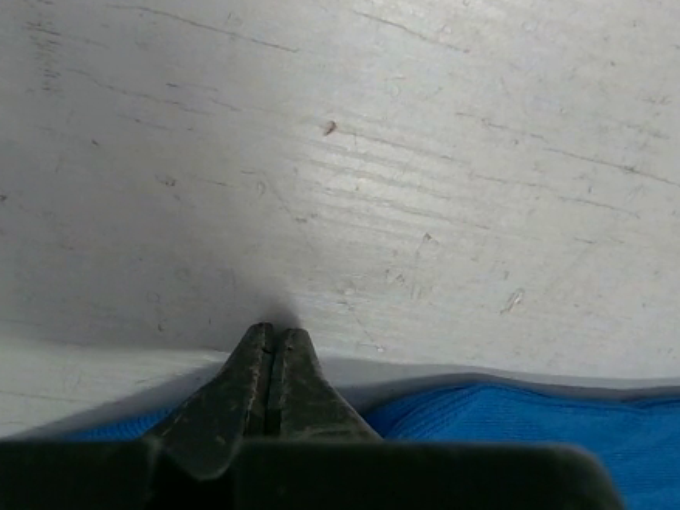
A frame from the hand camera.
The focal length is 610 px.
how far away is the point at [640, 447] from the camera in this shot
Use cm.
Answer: around 19.9cm
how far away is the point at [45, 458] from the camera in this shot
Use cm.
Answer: around 3.3cm
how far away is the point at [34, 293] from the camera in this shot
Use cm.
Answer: around 13.0cm
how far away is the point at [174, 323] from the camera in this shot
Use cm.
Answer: around 14.1cm
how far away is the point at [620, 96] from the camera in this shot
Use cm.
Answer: around 13.4cm
